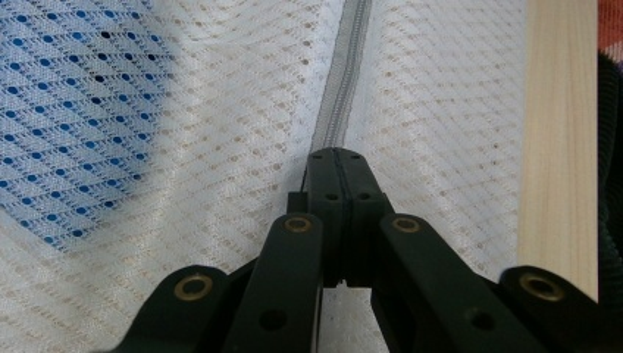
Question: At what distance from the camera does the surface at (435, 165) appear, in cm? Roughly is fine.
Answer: around 12 cm

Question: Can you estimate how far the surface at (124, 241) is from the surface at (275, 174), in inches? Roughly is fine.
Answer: around 2 in

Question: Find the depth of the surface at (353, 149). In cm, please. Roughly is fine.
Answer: around 12 cm

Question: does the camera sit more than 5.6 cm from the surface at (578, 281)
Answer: yes

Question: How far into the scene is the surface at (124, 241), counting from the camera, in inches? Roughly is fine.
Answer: around 4 in

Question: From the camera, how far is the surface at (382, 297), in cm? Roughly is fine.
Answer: around 7 cm

